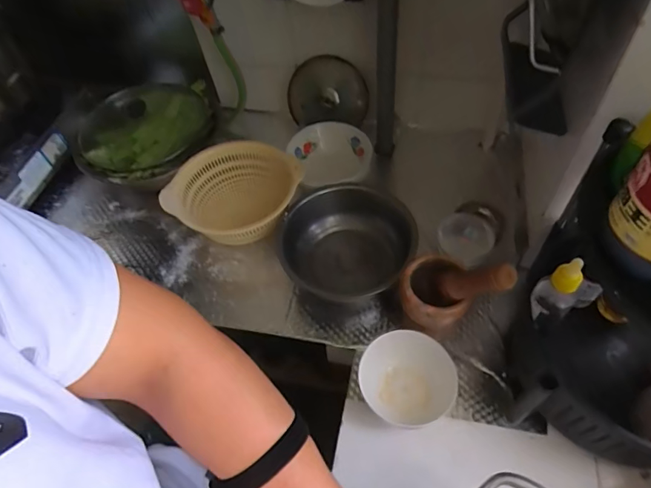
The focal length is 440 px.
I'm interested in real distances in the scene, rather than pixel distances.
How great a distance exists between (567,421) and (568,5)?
1.477 feet

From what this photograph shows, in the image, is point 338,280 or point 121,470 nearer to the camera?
point 121,470

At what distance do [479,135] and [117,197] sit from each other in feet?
2.40

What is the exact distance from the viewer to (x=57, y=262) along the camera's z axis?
0.27 m

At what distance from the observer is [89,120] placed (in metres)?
0.87

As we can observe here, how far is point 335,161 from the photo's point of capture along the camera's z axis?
2.775 ft

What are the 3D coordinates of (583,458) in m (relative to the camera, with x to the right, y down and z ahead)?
(0.331, 0.274, 0.545)

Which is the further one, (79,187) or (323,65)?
(79,187)

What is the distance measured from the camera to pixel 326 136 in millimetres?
835

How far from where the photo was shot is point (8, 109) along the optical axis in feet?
2.63

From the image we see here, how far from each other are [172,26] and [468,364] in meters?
0.85

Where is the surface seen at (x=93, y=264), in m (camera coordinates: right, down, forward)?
(-0.149, 0.013, 0.289)

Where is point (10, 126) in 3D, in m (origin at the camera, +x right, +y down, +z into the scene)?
(-0.573, -0.214, 0.825)

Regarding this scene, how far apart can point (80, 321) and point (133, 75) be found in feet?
3.28

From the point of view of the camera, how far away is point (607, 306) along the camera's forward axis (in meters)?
0.61

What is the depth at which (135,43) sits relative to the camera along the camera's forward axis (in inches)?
39.34

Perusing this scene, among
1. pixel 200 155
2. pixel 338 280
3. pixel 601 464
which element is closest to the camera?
pixel 601 464

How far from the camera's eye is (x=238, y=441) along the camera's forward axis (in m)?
0.34

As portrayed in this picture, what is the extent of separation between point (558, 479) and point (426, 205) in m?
0.43

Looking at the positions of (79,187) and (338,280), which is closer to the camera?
(338,280)

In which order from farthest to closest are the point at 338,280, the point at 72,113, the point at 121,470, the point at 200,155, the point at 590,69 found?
the point at 72,113, the point at 200,155, the point at 338,280, the point at 590,69, the point at 121,470

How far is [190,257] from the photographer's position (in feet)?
2.52

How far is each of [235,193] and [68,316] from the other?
0.59 meters
